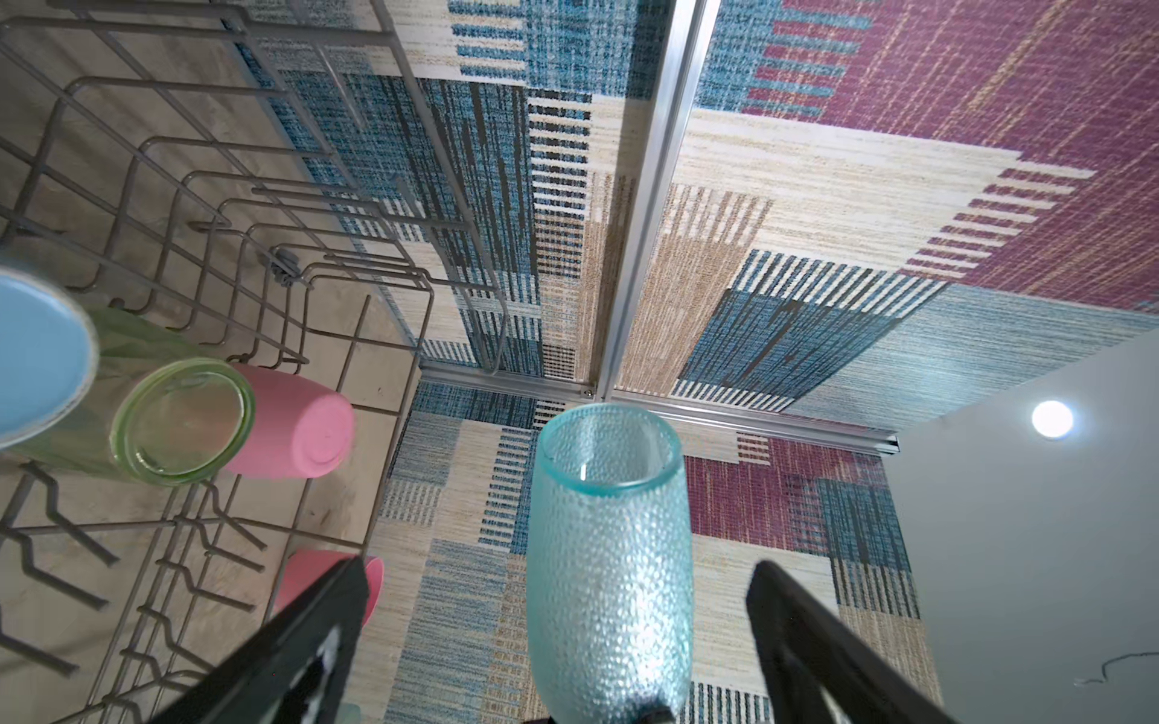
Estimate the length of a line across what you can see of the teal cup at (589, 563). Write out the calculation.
Real span ≈ 6.6 cm
Edge pixels: (526, 563), (692, 563)
Span in the image = 692 − 526 = 166 px
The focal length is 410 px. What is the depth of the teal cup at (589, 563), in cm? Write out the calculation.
Distance = focal length × real span / span in the image = 410 × 6.6 / 166 = 16.3 cm
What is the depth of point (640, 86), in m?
0.350
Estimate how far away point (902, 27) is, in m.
0.280
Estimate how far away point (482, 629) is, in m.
0.667
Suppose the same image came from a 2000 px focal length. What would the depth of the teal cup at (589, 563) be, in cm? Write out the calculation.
Distance = focal length × real span / span in the image = 2000 × 6.6 / 166 = 79.5 cm
